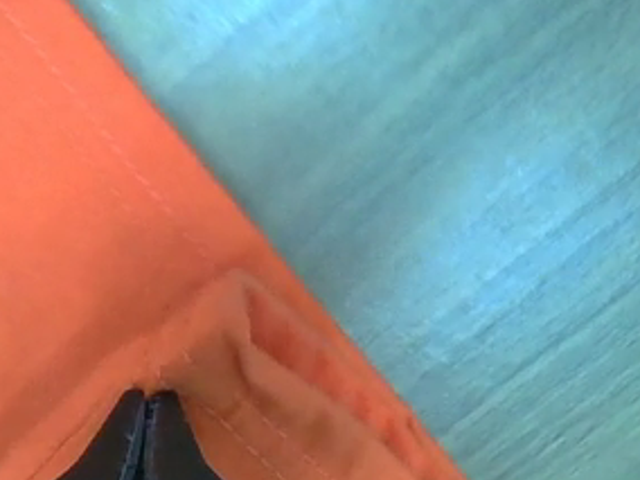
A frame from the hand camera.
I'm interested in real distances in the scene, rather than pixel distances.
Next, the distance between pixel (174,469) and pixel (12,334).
3.6 in.
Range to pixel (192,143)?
7.1 in.
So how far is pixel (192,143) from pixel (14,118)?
1.4 in.
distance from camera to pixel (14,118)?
6.9 in.
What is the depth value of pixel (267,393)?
7.2 in.
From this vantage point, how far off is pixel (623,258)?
7.6 in.
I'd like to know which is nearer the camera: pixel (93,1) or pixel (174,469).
Pixel (174,469).
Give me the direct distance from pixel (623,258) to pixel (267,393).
3.1 in.
